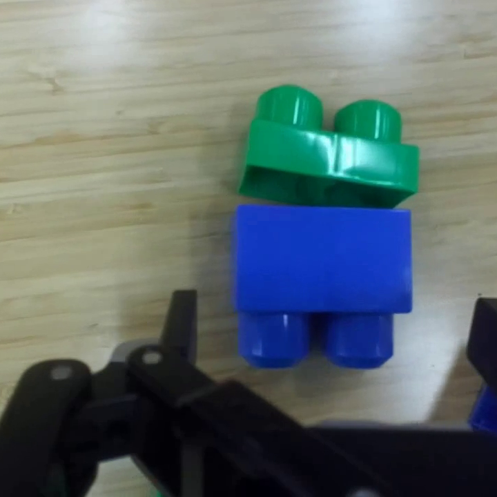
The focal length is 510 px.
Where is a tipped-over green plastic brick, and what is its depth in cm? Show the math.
Location: (348, 166)
Endpoints: (248, 136), (417, 167)
Size in the image = sqrt((417 - 248)^2 + (167 - 136)^2) = 172 px
Real size ≈ 6.2 cm
Depth = focal length * real size / size in the image = 510 * 6.2 / 172 = 18.4 cm
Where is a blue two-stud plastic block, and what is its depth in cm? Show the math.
Location: (321, 263)
Endpoints: (232, 286), (411, 287)
Size in the image = sqrt((411 - 232)^2 + (287 - 286)^2) = 179 px
Real size ≈ 6.3 cm
Depth = focal length * real size / size in the image = 510 * 6.3 / 179 = 17.9 cm
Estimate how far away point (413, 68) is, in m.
0.217
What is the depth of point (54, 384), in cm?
10.2
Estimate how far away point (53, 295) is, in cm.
19.6
